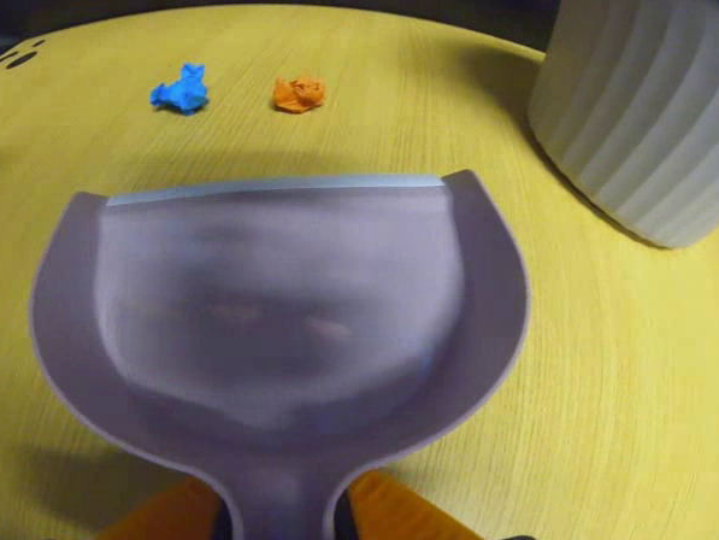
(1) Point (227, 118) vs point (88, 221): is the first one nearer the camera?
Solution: Nope.
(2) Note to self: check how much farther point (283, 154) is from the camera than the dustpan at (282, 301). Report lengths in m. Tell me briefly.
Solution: by 0.062 meters
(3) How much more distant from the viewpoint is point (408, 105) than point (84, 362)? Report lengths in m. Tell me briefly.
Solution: Point (408, 105) sits 0.152 meters further back.
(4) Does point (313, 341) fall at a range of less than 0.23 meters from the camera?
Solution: Yep.
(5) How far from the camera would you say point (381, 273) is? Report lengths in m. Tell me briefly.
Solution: Looks like 0.175 meters.
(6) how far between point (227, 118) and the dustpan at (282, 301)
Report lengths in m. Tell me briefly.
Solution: I get 0.169 meters.
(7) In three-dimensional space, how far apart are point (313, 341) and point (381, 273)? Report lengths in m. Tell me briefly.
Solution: About 0.047 meters apart.
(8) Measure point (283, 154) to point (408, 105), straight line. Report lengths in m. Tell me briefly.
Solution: Roughly 0.116 meters.
